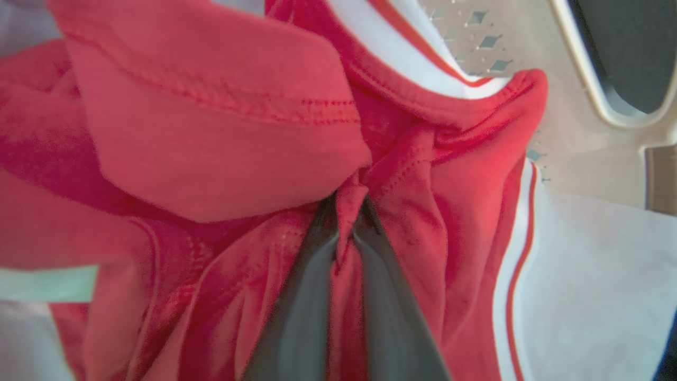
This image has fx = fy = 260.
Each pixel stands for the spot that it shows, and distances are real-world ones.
(1) I'm wondering how far the point at <489, 71> is from the point at <628, 227>.
Solution: 95 millimetres
(2) Kindly provide the distance between the point at <573, 44> and the point at <555, 42>.
Solution: 7 millimetres
(3) i need the depth for the point at <615, 196>
Solution: 112 millimetres
(4) Tell me how far into the scene the point at <489, 71> sits, measured from the camera.
Solution: 125 millimetres
(5) Is the point at <596, 48> less than 200 millimetres out from the lens?
Solution: Yes
(6) How far does the camera sit from the point at <555, 42>?
Solution: 101 millimetres
(7) Is the point at <573, 44> nearer the camera than the point at <594, 203> is?
Solution: Yes
